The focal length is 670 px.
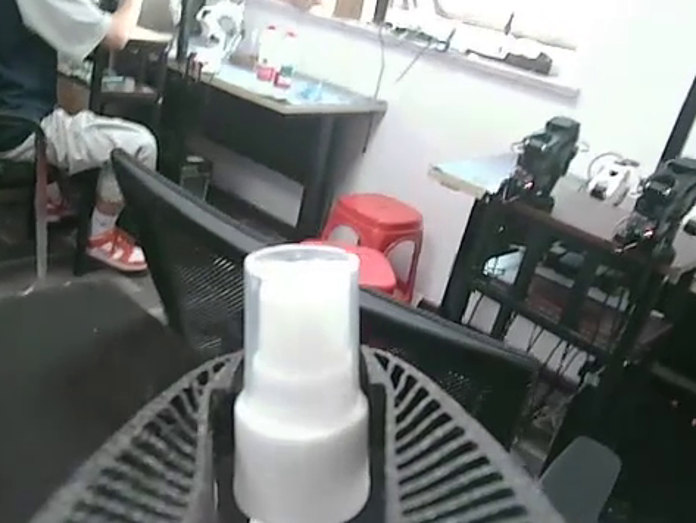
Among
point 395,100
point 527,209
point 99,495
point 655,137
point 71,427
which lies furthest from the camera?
point 395,100

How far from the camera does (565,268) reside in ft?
4.73

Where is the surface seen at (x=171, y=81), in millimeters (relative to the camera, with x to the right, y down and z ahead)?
(-612, -622, 2292)

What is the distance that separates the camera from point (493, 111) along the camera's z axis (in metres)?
2.08

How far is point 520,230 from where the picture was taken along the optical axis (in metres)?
1.39

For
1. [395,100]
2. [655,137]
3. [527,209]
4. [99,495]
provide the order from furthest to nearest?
[395,100], [655,137], [527,209], [99,495]

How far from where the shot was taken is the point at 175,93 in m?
2.32

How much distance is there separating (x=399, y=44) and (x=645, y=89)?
0.81 meters

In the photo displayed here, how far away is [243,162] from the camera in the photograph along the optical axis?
2.61m

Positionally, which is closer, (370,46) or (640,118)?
(640,118)

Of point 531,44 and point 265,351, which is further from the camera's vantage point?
point 531,44

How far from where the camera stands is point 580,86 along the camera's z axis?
75.07 inches

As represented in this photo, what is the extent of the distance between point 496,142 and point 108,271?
126.0 centimetres

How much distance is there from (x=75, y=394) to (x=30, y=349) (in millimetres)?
80

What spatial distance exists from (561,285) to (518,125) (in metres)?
0.76

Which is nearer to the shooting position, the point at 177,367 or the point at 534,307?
the point at 177,367

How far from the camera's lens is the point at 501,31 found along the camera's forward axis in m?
2.07

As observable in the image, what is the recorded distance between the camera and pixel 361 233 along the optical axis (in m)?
2.19

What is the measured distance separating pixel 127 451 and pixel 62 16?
1759 millimetres

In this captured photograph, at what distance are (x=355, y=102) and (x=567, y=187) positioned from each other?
907 millimetres

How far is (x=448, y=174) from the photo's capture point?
1464 millimetres

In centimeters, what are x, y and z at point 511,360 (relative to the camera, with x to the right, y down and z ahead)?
(11.9, 7.2, 49.2)

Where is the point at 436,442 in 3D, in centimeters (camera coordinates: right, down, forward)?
(1.3, 2.7, 10.0)
